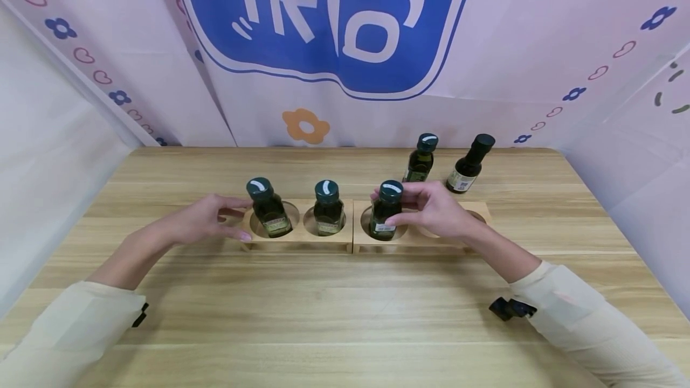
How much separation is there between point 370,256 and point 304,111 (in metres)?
0.339

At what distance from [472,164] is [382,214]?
218 mm

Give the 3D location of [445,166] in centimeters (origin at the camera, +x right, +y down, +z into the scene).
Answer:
(20.8, -7.0, 58.2)

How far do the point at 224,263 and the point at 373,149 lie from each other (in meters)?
0.404

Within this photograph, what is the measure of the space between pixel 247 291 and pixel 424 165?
36.8 cm

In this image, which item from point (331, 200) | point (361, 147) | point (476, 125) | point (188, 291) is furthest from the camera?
point (361, 147)

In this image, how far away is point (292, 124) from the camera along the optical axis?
0.560 m

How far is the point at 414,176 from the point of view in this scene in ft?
1.575

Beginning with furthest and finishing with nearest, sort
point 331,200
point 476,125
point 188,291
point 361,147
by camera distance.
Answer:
1. point 361,147
2. point 476,125
3. point 188,291
4. point 331,200

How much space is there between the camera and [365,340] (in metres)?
0.360

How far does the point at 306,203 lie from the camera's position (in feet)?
1.444

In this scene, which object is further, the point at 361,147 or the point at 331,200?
the point at 361,147

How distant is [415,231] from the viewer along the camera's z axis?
1.348 ft

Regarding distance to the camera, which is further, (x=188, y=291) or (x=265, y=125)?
(x=265, y=125)

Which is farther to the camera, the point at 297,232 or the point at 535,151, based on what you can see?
the point at 535,151

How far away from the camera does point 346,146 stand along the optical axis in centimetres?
61.6

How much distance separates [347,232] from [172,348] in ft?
0.968

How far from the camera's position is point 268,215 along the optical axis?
1.239 feet

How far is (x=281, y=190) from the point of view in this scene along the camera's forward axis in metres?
0.520

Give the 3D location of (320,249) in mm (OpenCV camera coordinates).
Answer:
(-56, 103, 441)

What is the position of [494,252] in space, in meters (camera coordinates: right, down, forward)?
(0.176, 0.080, 0.324)

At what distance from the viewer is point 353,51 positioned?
387 millimetres

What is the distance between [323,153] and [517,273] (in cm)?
44.7
